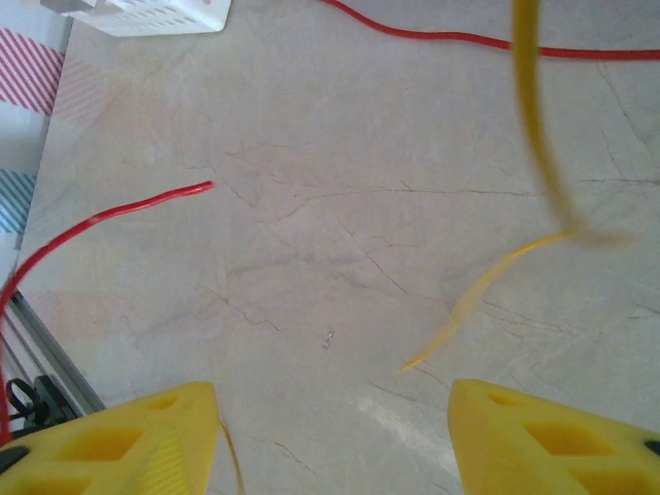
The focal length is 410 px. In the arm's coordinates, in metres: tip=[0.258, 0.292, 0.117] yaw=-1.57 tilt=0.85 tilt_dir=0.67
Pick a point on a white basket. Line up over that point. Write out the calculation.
White basket: at (125, 18)
Going straight down, the gripper lands at: (470, 361)
Gap right in the image ≈ -0.246 m
Gap up in the image ≈ 0.266 m
Image right, in the arm's axes = (cos(yaw), sin(yaw)) = (cos(-1.57), sin(-1.57)) = (0.001, -1.000)
Image up, in the arm's axes = (-sin(yaw), cos(yaw)) = (1.000, 0.001)
Move = gap right × image right + gap up × image up = -0.246 × (0.001, -1.000) + 0.266 × (1.000, 0.001) = (0.266, 0.246) m
Goal = tip + move = (0.258, 0.292) + (0.266, 0.246) = (0.524, 0.538) m
Distance to move = √(0.266² + 0.246²) = 0.362 m
Already lined up (within 0.02 m)? 0.362 ≥ 0.02, so no
